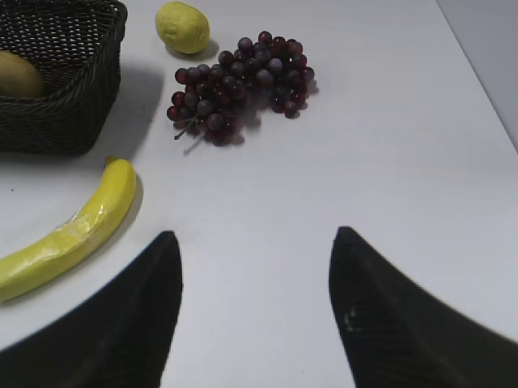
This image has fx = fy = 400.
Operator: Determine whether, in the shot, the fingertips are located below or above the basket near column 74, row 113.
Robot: Below
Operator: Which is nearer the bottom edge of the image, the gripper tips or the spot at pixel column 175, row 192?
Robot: The gripper tips
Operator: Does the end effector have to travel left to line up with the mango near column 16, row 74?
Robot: Yep
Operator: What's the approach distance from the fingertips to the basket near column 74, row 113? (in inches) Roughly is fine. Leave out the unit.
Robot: 11
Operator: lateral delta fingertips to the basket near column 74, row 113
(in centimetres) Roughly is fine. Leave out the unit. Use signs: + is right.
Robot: -17
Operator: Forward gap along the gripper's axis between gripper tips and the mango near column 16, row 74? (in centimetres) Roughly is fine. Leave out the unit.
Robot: 34
